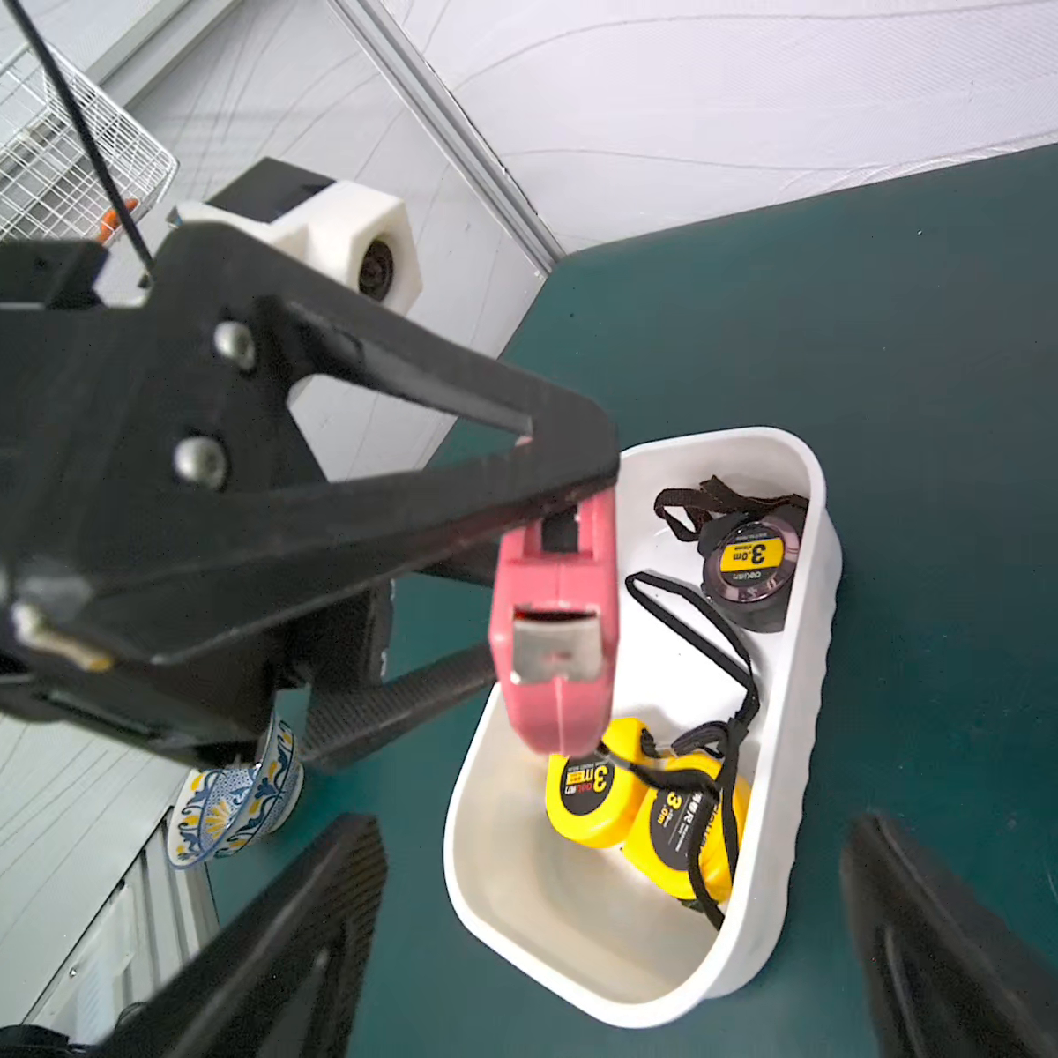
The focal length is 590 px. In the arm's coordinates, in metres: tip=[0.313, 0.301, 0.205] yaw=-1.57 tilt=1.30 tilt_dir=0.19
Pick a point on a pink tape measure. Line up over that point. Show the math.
Pink tape measure: pixel (552, 631)
Where the gripper would land: (910, 1021)
Gap right in the picture ~ 0.004 m
Gap up in the picture ~ 0.024 m
Picture right, in the arm's axes = (cos(yaw), sin(yaw)) = (cos(-1.57), sin(-1.57)) = (0.001, -1.000)
Picture up, in the arm's axes = (-sin(yaw), cos(yaw)) = (1.000, 0.001)
Move = gap right * picture right + gap up * picture up = 0.004 * (0.001, -1.000) + 0.024 * (1.000, 0.001) = (0.024, -0.004) m
Target = tip + move = (0.313, 0.301) + (0.024, -0.004) = (0.337, 0.297) m
Length of the move = sqrt(0.024**2 + (-0.004)**2) = 0.024 m
Lined up before the move (within 0.02 m)? 0.024 >= 0.02, so no
